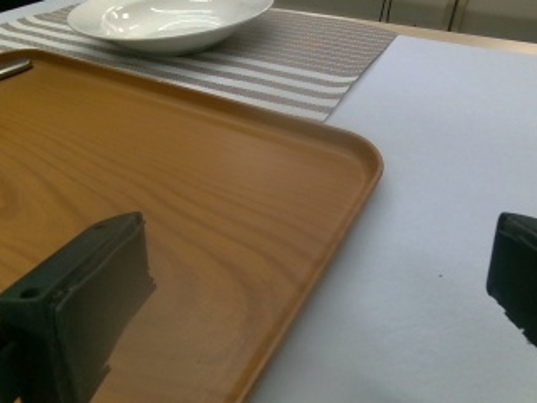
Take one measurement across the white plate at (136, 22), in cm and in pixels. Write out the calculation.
True size ≈ 15.7 cm
Opposite edges: (72, 27), (237, 27)
Size in the image = 237 - 72 = 165 px
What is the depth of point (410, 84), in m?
0.305
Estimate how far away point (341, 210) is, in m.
0.195
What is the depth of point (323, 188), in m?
0.207
